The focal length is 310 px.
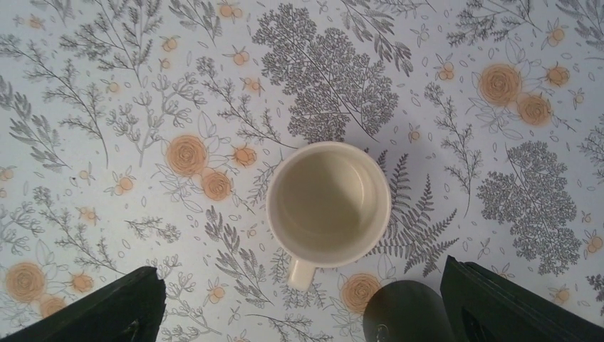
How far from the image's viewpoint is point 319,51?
11.37 inches

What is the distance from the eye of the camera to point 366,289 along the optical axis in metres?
0.295

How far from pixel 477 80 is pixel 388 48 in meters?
0.090

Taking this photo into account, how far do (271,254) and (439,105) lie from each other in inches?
8.44

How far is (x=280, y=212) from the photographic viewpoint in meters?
0.249

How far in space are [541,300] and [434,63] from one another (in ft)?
0.877

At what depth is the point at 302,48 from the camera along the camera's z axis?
0.948 ft

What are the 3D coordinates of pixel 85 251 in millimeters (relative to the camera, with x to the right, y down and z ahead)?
(-213, 76, 297)

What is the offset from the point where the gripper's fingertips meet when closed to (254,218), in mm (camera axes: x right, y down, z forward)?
(-49, 9, 199)

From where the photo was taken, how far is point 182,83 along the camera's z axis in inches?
11.46

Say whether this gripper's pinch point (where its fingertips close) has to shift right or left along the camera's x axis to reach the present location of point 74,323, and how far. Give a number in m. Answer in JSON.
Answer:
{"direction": "left", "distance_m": 0.048}

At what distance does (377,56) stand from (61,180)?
0.328 meters

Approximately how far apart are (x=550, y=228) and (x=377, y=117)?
0.199 metres

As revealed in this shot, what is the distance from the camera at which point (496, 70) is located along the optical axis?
288mm

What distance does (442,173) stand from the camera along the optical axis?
0.955ft

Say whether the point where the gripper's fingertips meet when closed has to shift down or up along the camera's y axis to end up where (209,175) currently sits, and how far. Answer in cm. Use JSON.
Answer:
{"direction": "up", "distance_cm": 3.2}

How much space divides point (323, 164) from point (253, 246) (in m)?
0.104

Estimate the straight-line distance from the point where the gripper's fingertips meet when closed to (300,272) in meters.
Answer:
0.139

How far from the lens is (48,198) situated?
29.6 cm

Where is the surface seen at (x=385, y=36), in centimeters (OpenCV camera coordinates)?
(7.8, -13.0, 28.8)

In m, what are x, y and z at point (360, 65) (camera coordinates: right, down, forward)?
(0.054, -0.103, 0.289)

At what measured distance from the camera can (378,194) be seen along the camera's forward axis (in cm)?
22.5
